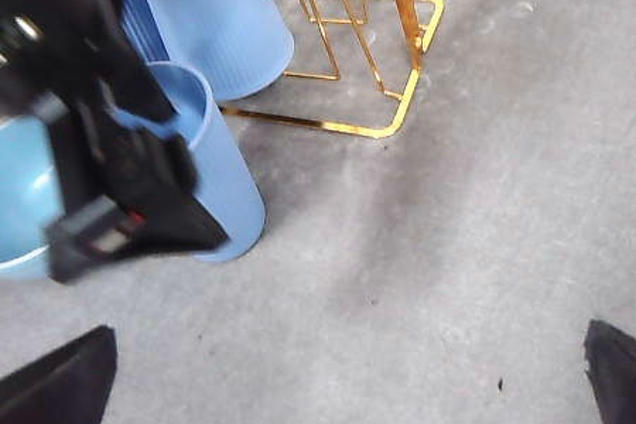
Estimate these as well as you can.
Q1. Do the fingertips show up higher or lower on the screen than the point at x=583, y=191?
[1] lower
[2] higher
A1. 1

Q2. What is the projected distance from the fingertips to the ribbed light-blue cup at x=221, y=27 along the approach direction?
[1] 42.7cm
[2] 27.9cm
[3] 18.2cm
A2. 2

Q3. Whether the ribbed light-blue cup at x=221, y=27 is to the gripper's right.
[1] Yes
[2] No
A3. 2

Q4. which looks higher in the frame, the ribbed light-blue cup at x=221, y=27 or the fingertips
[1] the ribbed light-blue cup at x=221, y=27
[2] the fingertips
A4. 1

